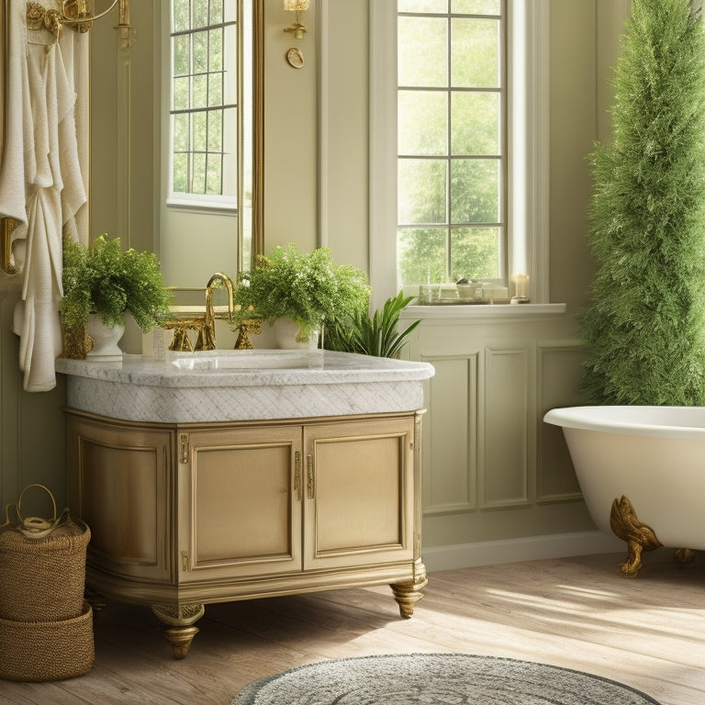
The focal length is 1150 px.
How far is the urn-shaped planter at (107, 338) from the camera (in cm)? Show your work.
Edges: (97, 314), (97, 362)
Physical size ≈ 15.3 cm
Size in pixels = 362 - 314 = 48 px
Distance = focal length · physical size / size in pixels = 1150 · 15.3 / 48 = 366.6 cm
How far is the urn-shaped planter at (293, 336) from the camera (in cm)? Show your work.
Edges: (274, 332), (319, 332)
Physical size ≈ 16.4 cm
Size in pixels = 319 - 274 = 45 px
Distance = focal length · physical size / size in pixels = 1150 · 16.4 / 45 = 419.1 cm
